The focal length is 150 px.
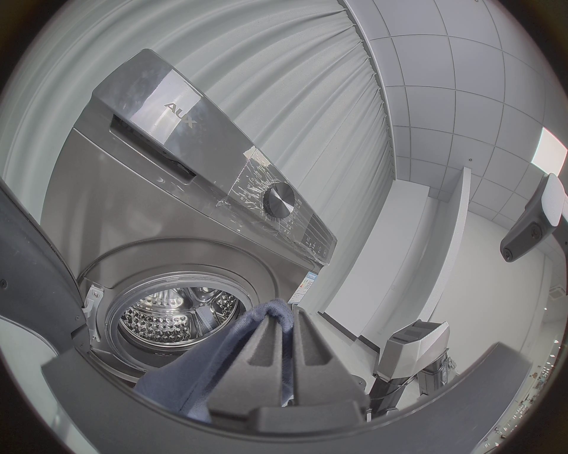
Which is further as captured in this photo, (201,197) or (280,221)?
(280,221)

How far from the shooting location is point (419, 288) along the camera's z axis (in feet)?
5.981

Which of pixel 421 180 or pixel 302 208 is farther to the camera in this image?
pixel 421 180

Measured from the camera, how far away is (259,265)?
0.301 metres

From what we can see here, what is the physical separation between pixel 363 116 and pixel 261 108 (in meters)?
1.217

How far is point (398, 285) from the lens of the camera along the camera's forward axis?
2017mm

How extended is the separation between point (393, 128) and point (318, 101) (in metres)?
1.733

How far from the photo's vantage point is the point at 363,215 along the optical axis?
6.537 ft

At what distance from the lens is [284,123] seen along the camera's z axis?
792 millimetres

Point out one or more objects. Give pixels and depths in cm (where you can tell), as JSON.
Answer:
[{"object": "drum", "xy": [171, 317], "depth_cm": 46.1}, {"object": "blue cloth", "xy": [195, 373]}]

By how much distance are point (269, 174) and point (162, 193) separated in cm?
15.7

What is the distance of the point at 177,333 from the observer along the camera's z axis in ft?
1.369

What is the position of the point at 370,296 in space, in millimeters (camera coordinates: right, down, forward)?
(1375, 1121, 2114)

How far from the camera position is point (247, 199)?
21.8cm

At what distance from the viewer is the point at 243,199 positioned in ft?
0.702

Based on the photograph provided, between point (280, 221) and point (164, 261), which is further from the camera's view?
point (280, 221)

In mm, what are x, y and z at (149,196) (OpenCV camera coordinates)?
(-158, -35, 142)

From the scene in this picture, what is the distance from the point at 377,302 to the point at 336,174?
2.078 meters
